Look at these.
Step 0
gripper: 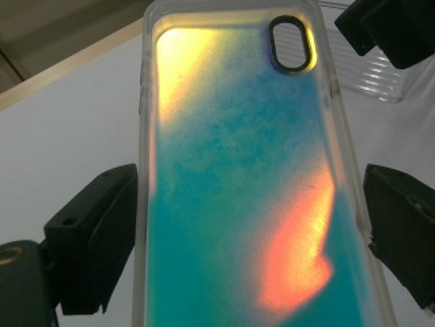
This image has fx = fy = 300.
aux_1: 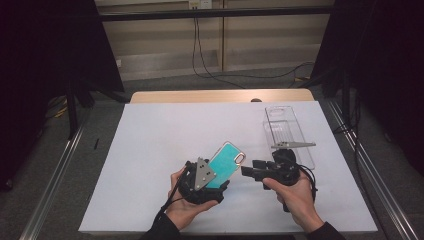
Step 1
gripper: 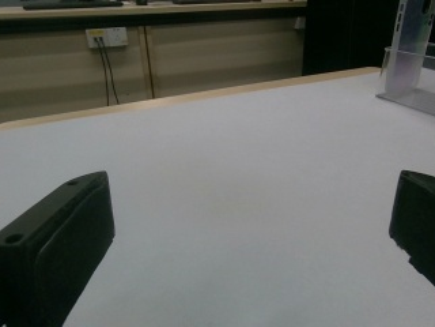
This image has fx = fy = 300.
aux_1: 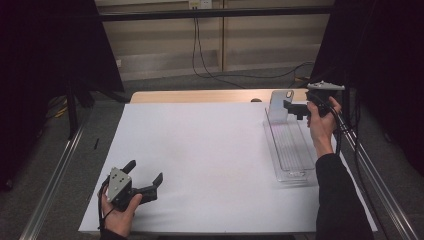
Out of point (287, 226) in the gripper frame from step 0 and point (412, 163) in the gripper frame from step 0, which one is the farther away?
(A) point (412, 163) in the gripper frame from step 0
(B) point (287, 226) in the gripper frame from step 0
A
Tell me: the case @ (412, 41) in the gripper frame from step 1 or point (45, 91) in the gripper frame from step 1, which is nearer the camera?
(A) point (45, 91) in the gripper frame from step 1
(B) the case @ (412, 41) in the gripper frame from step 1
B
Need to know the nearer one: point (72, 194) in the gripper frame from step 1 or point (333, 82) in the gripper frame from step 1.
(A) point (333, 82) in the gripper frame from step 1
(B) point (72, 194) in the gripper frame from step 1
B
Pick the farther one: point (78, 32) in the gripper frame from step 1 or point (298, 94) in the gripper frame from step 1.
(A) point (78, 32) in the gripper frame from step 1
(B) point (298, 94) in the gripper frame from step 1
A
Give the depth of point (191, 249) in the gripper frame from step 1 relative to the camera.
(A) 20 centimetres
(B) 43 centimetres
A
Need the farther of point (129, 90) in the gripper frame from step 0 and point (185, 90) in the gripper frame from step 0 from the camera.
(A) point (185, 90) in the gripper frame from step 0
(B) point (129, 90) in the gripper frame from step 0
B
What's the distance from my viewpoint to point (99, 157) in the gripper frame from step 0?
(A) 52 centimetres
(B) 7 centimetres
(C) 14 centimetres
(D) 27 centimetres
D
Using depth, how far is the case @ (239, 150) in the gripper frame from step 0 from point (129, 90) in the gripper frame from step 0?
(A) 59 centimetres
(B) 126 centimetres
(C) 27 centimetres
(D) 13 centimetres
C
